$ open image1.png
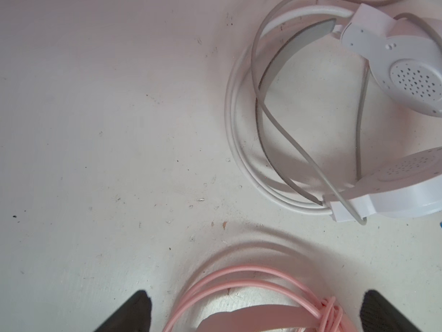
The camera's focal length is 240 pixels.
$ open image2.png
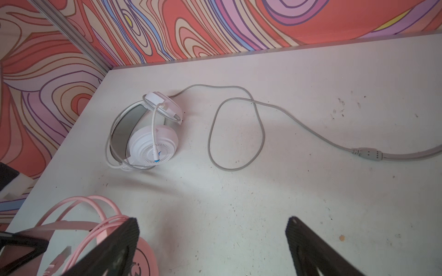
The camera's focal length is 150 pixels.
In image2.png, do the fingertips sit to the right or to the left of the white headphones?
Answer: right
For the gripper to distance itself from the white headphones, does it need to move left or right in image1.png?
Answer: left
